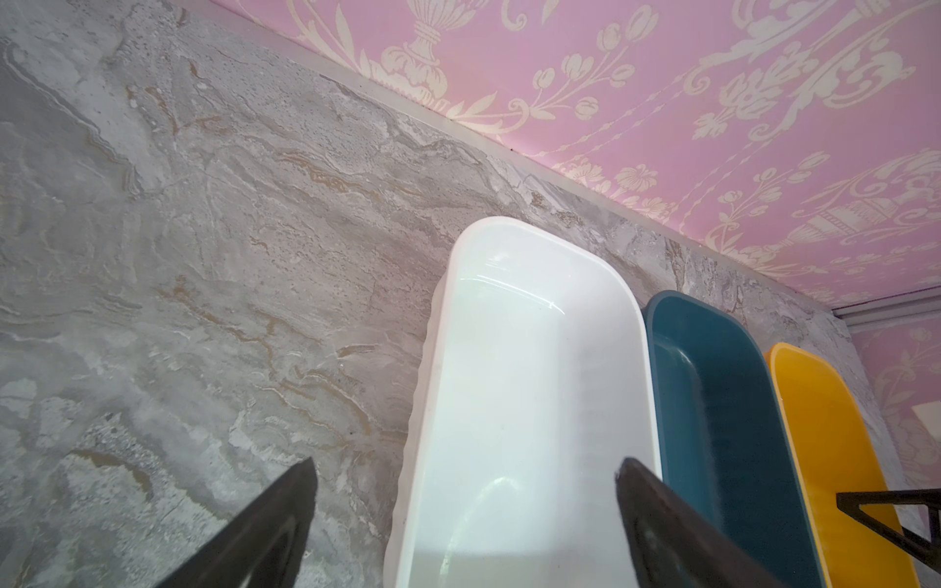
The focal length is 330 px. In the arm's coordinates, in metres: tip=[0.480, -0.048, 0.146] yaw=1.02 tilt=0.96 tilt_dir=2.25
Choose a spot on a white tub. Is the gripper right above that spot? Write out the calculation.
White tub: pixel (534, 407)
Where the gripper would land: (369, 462)
Offset right in the picture ≈ 0.122 m
Offset up in the picture ≈ 0.034 m
Picture right, in the arm's axes = (cos(yaw), sin(yaw)) = (cos(1.02), sin(1.02)) = (0.523, 0.852)
Picture up, in the arm's axes = (-sin(yaw), cos(yaw)) = (-0.852, 0.523)
Move = offset right × picture right + offset up × picture up = 0.122 × (0.523, 0.852) + 0.034 × (-0.852, 0.523) = (0.035, 0.122) m
Goal = tip + move = (0.480, -0.048) + (0.035, 0.122) = (0.515, 0.074) m
Distance to move = √(0.035² + 0.122²) = 0.127 m
Lined up (within 0.02 m)? 0.127 ≥ 0.02, so no
